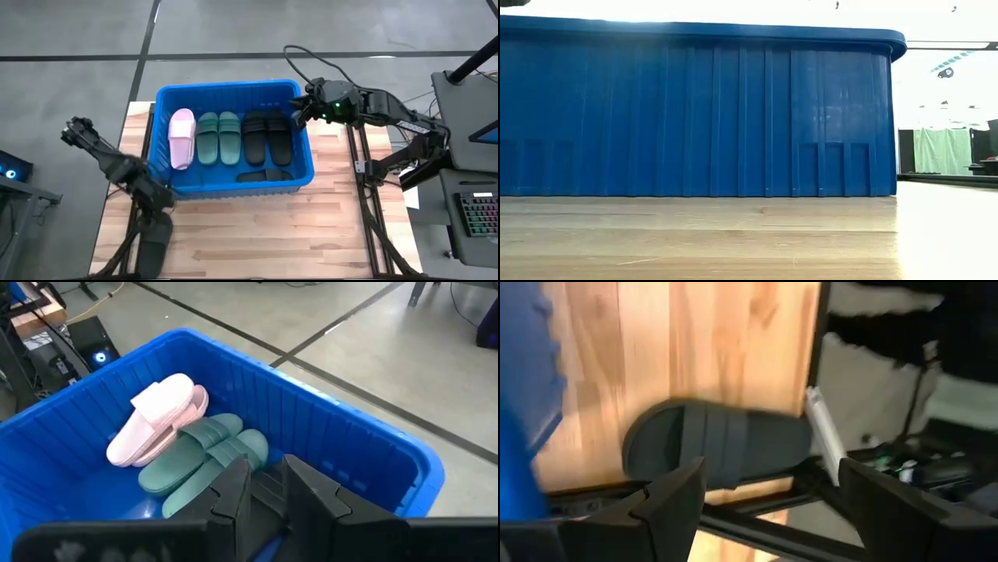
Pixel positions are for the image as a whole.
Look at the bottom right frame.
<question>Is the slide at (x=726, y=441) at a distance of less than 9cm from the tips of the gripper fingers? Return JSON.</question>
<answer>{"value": false}</answer>
